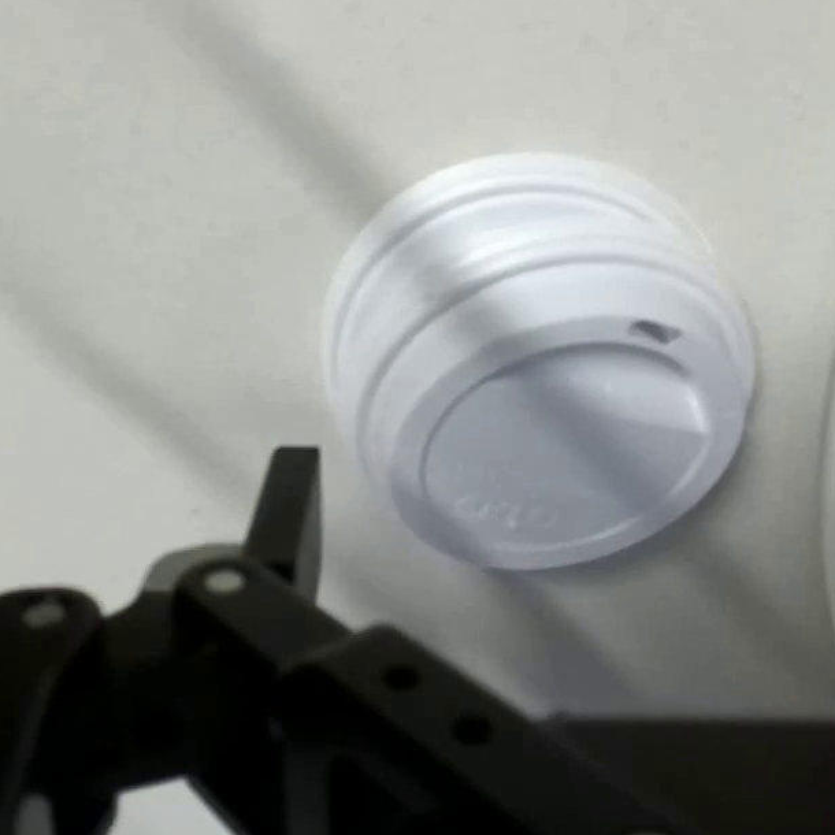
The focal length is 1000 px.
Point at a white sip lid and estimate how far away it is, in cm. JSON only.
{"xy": [540, 355], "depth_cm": 19.2}
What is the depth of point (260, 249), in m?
0.209
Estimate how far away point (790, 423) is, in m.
0.229
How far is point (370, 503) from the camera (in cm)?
24.4
